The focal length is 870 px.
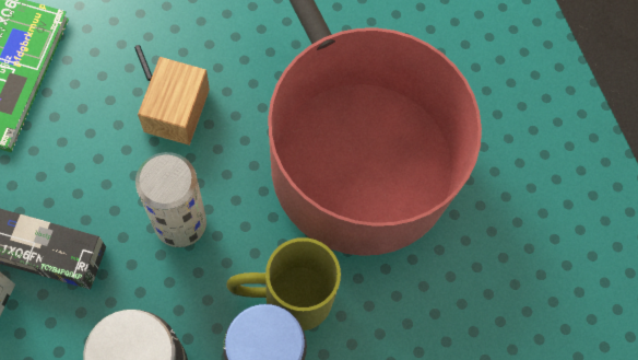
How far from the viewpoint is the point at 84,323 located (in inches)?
33.32

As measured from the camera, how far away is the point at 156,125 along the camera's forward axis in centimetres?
88.6

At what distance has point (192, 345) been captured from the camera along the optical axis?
84.5 cm

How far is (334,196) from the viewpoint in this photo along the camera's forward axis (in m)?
0.900

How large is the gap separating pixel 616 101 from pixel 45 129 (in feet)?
4.437

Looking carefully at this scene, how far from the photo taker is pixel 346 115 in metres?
0.932

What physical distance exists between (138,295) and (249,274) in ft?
0.467

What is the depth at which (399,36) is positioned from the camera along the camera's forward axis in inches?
33.28

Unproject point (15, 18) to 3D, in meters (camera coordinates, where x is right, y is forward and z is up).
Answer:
(-0.324, 0.937, 0.173)

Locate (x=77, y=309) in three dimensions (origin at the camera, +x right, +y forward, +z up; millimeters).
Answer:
(-237, 851, -127)

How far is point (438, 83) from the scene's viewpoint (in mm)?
877

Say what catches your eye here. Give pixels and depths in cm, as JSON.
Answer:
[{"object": "box", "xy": [13, 236], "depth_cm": 83.1}, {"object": "jar", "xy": [264, 351], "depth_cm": 71.5}, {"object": "can", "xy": [172, 198], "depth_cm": 75.4}, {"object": "pot", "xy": [366, 129], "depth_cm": 92.8}]

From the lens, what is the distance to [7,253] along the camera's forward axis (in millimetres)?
825
